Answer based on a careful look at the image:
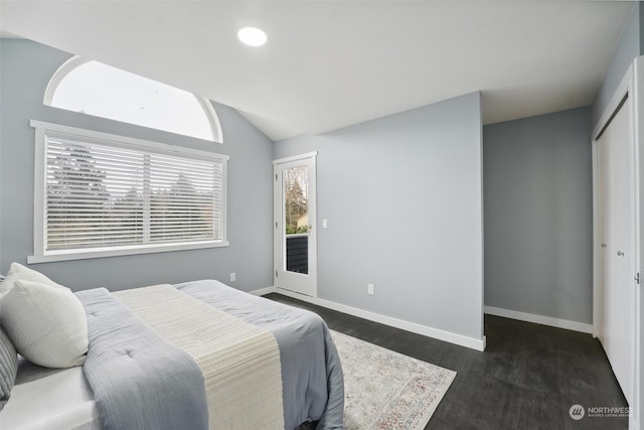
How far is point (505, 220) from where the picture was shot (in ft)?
10.9

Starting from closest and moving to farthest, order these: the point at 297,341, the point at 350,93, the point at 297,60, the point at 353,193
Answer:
the point at 297,341
the point at 297,60
the point at 350,93
the point at 353,193

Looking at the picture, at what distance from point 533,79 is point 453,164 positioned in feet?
2.94

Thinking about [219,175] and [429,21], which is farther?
[219,175]

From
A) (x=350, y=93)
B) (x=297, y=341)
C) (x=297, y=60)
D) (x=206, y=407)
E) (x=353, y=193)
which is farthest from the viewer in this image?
(x=353, y=193)

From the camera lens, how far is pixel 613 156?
2176 millimetres

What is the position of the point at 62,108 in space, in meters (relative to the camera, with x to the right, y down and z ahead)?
(-2.53, -1.04, 2.64)

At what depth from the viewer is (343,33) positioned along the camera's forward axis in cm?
171

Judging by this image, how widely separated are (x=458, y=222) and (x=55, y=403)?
2.86 m

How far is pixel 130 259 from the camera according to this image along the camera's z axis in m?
3.01

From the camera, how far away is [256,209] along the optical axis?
424 centimetres

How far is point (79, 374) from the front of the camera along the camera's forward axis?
1.07 meters

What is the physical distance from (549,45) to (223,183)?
3.62 meters

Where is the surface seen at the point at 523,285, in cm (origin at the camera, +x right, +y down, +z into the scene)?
(236, 83, 317)

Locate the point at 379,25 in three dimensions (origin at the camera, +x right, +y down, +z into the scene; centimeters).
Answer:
(35, -115, 164)

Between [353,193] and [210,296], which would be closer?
[210,296]

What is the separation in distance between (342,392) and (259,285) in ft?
9.47

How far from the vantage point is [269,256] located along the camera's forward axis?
440 centimetres

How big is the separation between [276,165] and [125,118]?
203 centimetres

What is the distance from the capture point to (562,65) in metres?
2.09

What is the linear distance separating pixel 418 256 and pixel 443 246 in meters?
0.28

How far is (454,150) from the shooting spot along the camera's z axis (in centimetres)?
265

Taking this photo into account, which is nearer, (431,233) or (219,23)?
(219,23)
